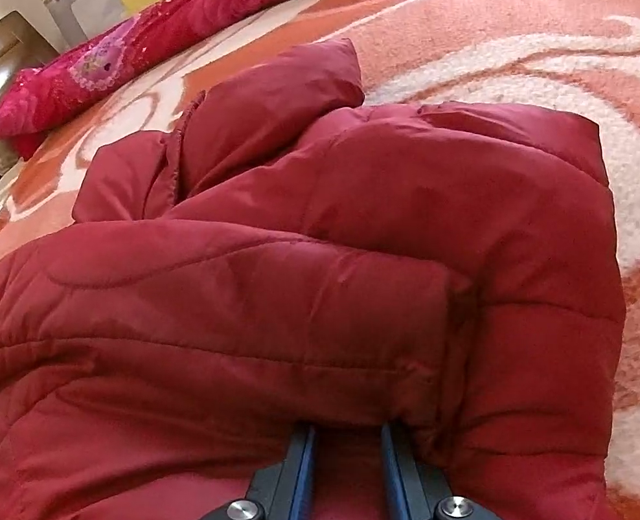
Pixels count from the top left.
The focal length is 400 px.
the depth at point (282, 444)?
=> 11.0 cm
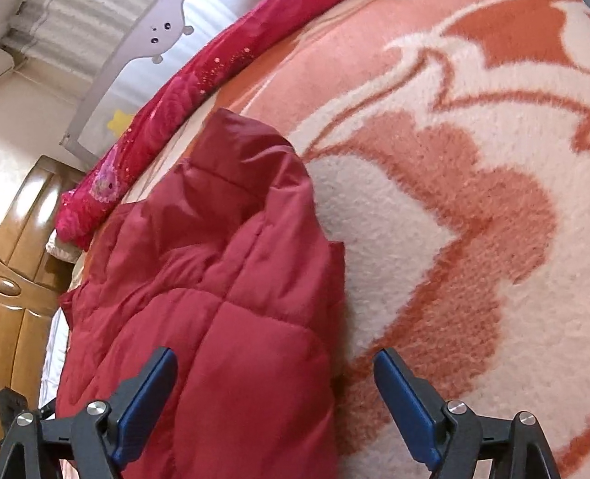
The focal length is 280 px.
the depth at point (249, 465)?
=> 9.1 cm
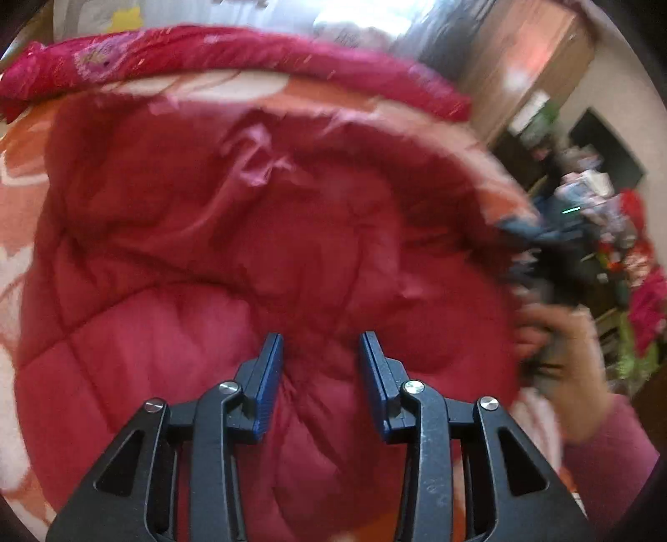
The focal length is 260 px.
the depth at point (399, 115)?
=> 61.2 cm
